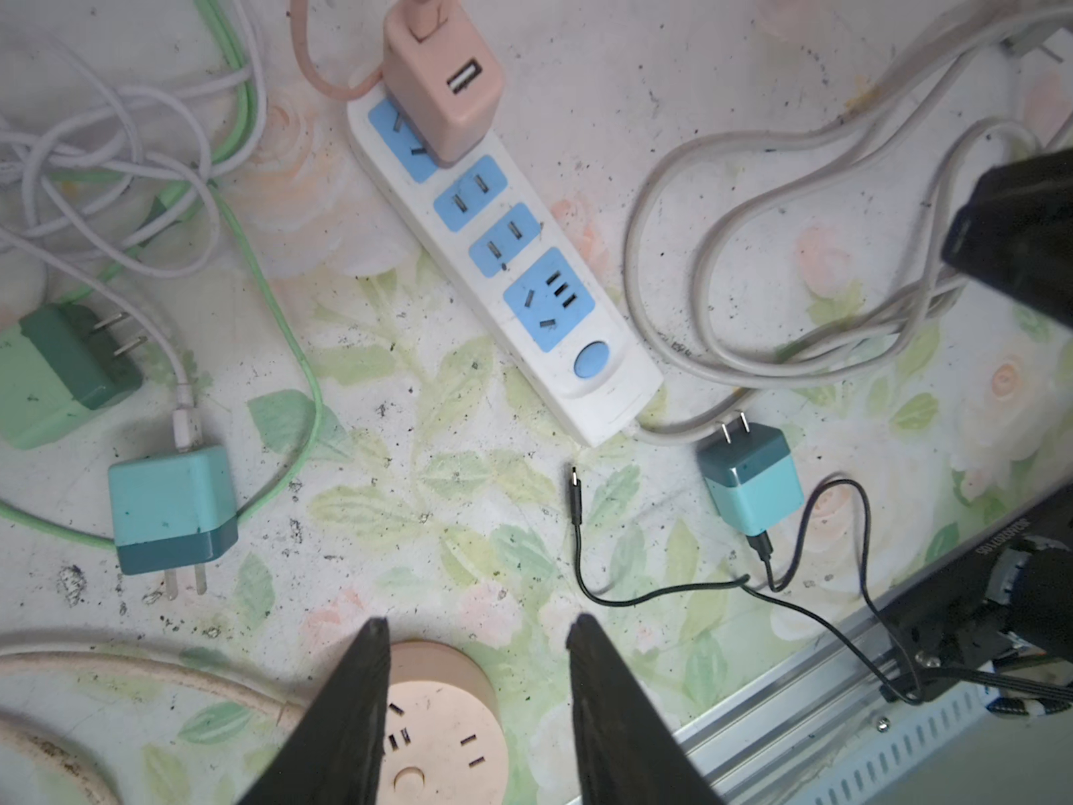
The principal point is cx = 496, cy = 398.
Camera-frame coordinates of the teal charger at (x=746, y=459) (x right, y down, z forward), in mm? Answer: (143, 36, 243)
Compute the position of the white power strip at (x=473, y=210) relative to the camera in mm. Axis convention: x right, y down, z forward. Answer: (-4, -73, 201)
